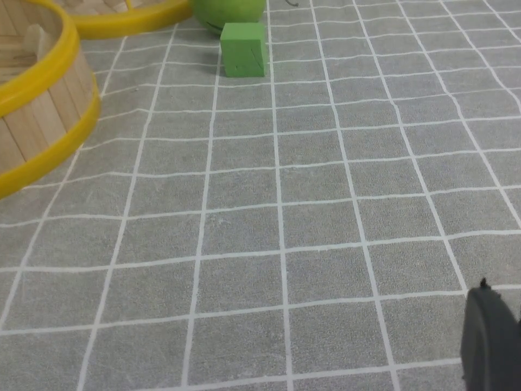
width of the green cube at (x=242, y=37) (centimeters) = 3.8
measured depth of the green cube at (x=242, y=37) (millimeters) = 417
